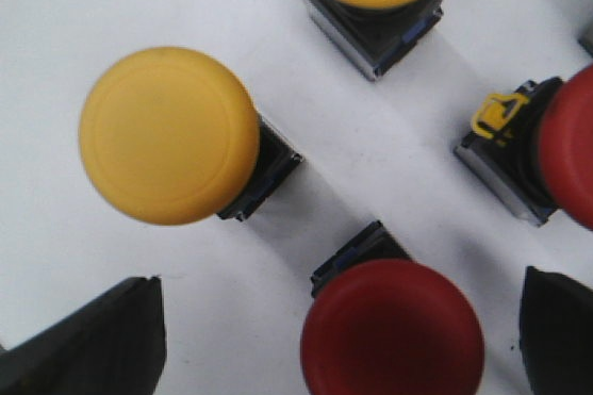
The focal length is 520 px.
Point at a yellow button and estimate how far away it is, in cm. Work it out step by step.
Pixel: (171, 132)
Opposite edges: (80, 136), (258, 136)
Size in pixels = 258 - 80 = 178 px
True size ≈ 3.7 cm
Depth = focal length * true size / size in pixels = 520 * 3.7 / 178 = 10.8 cm
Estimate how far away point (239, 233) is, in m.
0.18
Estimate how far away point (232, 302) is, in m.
0.18
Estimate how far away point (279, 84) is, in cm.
18.4
